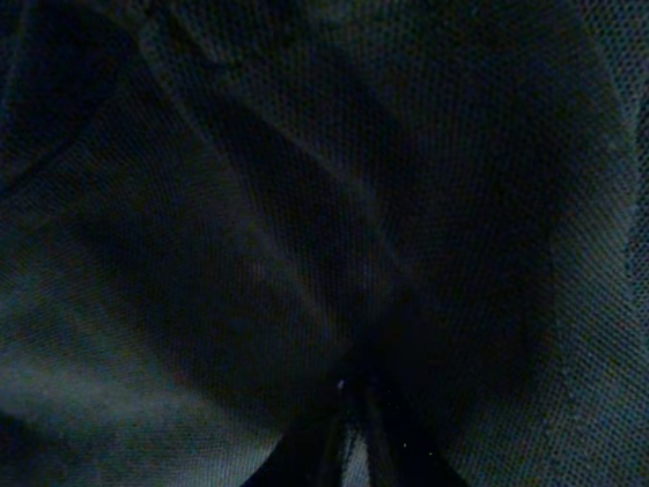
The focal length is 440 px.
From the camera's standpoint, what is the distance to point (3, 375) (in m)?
0.118

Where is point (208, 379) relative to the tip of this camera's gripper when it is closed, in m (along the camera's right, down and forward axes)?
(-0.033, -0.004, 0.007)

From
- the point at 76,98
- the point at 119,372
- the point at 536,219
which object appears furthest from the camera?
the point at 119,372

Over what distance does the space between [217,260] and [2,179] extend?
46mm

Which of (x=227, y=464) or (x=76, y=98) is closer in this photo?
(x=76, y=98)

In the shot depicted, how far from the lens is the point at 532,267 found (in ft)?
0.202

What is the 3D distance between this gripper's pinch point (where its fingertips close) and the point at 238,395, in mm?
27

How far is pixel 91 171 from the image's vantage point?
8.9 centimetres

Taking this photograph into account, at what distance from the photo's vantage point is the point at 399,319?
79mm

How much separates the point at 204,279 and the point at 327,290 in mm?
28

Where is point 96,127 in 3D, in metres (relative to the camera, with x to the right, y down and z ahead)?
(-0.043, -0.022, 0.085)

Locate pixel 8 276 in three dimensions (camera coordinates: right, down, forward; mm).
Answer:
(-73, 8, 106)

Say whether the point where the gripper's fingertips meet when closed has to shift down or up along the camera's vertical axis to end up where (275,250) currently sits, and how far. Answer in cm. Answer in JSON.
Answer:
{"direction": "up", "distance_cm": 3.3}

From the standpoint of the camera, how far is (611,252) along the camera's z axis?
0.195 ft

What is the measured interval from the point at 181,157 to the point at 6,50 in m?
0.038

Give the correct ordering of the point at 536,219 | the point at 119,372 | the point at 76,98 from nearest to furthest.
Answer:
1. the point at 536,219
2. the point at 76,98
3. the point at 119,372

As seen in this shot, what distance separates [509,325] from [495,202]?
0.020 metres

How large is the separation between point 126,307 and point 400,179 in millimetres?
70

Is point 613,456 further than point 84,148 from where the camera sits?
No

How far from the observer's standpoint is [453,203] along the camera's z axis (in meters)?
0.064

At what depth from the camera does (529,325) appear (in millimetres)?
64

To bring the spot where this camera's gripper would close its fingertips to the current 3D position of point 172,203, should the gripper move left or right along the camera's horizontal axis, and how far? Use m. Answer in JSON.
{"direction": "left", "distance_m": 0.037}

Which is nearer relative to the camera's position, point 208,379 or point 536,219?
point 536,219

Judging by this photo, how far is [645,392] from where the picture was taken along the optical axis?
6.5 cm

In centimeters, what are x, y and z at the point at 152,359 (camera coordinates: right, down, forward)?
(-3.9, 2.6, 10.3)

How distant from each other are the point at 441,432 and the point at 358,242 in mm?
38

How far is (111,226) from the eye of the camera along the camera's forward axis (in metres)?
0.097
